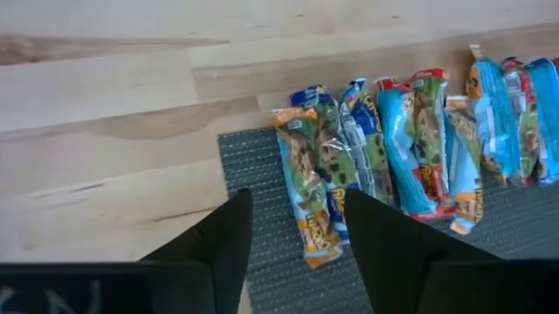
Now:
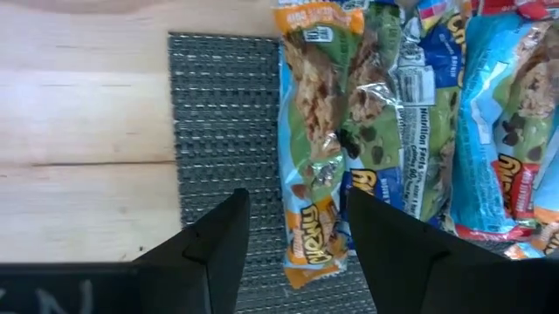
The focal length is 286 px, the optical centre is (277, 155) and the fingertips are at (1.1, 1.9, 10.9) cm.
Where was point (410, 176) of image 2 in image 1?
[366, 187]
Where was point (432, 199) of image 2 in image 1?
[383, 198]
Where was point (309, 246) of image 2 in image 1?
[315, 237]
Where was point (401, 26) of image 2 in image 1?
[337, 108]
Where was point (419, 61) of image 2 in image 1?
[353, 123]
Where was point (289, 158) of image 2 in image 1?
[293, 188]
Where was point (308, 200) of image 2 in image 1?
[308, 210]
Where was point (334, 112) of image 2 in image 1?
[311, 160]
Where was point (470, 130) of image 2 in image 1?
[394, 153]
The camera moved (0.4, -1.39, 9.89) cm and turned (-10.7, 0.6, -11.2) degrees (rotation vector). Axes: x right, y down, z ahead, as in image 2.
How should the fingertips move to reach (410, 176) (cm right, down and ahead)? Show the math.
Match in image 1: (366, 187)
Lens distortion: small
Without the rotation = (366, 187) rotated by (10.7, -0.6, 11.2) degrees = (359, 150)
Parallax in x = 359 - 410 = -51 px
Pixels from centre = 359 - 277 = 82 px
Depth = (focal length × move right - pixels from centre × move ahead) / parallax = (286 × 0.4 - 82 × 9.89) / (-51) = (114.4 - 810.98) / (-51) = -696.58 / (-51) = 13.7 cm
Right of the camera = (x - centre x) × depth / focal length = (410 - 277) × 13.7 / 286 = 6.4 cm
Down from the camera = (y - centre y) × depth / focal length = (176 - 155) × 13.7 / 286 = 1.0 cm
From the fingertips = (right, down, depth) - fingertips = (6.4, 1.0, 13.7) - (1.1, 1.9, 10.9) = (5.3, -0.9, 2.8) cm
Between the fingers? no
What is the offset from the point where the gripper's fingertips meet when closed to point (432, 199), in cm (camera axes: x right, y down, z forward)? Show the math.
Match in image 1: (383, 198)
Lens distortion: small
Without the rotation = (383, 198) rotated by (10.7, -0.6, 11.2) degrees = (373, 164)
Parallax in x = 373 - 432 = -59 px
Pixels from centre = 373 - 277 = 96 px
Depth = (focal length × move right - pixels from centre × move ahead) / parallax = (286 × 0.4 - 96 × 9.89) / (-59) = (114.4 - 949.44) / (-59) = -835.04 / (-59) = 14.2 cm
Right of the camera = (x - centre x) × depth / focal length = (432 - 277) × 14.2 / 286 = 7.7 cm
Down from the camera = (y - centre y) × depth / focal length = (199 - 155) × 14.2 / 286 = 2.2 cm
From the fingertips = (right, down, depth) - fingertips = (7.7, 2.2, 14.2) - (1.1, 1.9, 10.9) = (6.6, 0.3, 3.3) cm
Between the fingers? no
